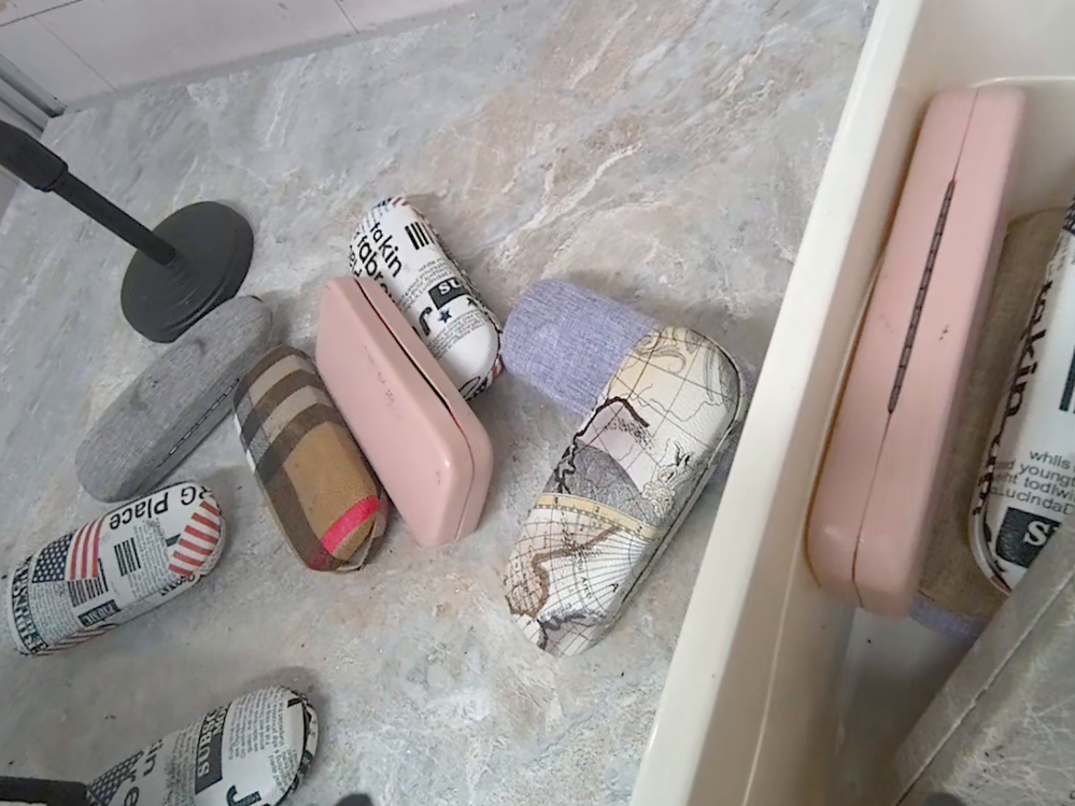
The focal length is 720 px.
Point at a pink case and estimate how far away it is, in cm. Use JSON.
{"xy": [887, 452], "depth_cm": 20.6}
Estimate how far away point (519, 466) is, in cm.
41.8
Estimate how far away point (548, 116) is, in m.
0.520
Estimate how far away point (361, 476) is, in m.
0.413
